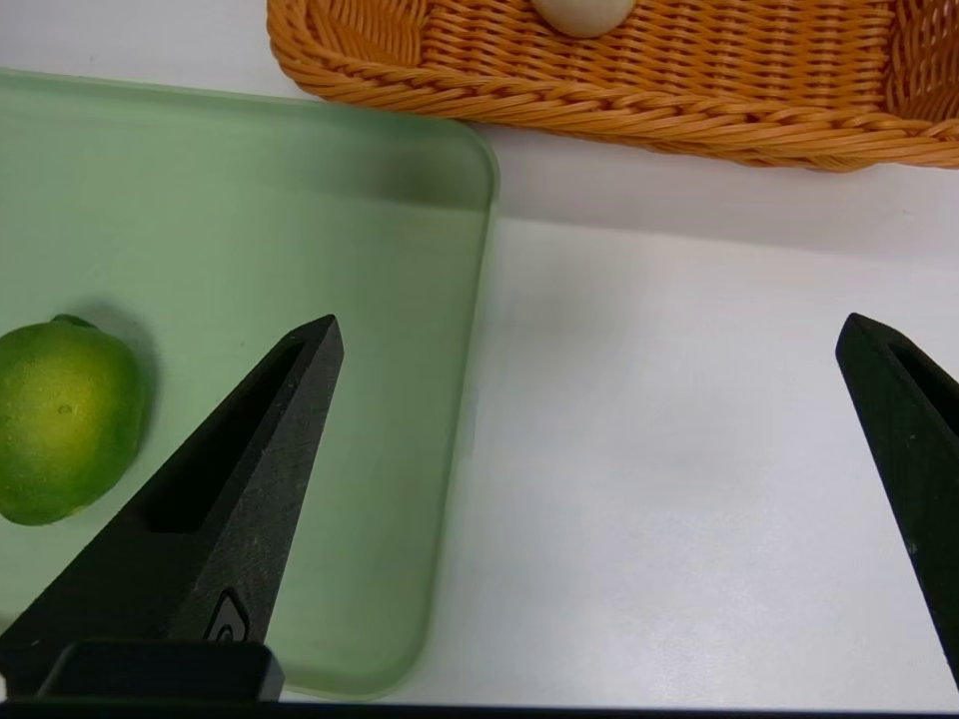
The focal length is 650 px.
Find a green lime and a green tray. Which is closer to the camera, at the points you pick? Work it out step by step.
Green lime: pixel (51, 418), depth ≈ 24.9 cm
Green tray: pixel (287, 199), depth ≈ 32.2 cm
Compare the depths: 24.9 < 32.2
Closer: green lime
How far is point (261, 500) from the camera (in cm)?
8.2
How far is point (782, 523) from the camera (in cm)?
29.1
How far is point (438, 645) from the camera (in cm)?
28.9
